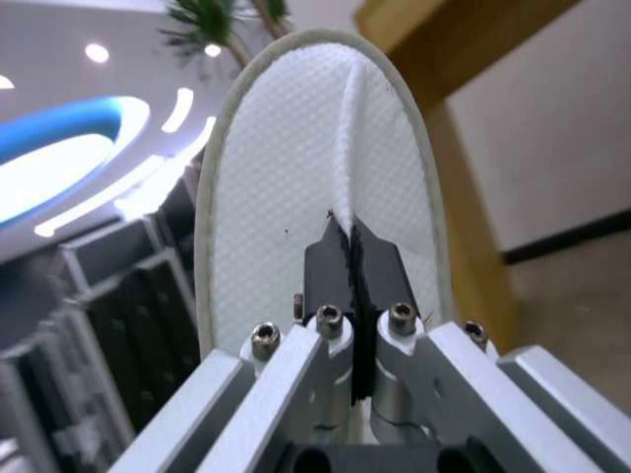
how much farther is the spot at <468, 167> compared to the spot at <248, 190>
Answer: 2.9 ft.
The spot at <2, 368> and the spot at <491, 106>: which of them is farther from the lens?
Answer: The spot at <2, 368>.
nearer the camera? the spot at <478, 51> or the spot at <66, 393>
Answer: The spot at <478, 51>.
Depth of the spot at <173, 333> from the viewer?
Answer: 5.3 ft.
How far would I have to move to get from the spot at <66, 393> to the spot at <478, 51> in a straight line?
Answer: 6.7 ft.
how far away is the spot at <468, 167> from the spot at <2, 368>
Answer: 7.2 ft.
